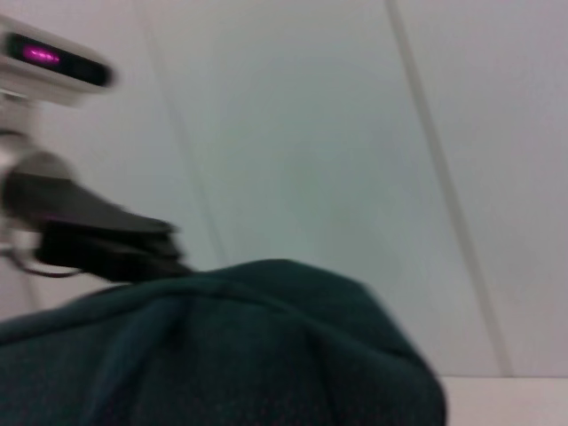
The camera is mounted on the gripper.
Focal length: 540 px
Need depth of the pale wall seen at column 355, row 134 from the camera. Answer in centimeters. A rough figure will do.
56 cm.

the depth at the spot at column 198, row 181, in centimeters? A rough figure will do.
75 cm.

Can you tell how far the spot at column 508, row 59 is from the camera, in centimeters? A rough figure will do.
45 cm.

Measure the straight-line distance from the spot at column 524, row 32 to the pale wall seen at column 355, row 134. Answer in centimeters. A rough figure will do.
18 cm.

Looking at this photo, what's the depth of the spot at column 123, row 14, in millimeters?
775 mm.

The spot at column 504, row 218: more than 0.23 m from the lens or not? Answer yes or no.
Yes.

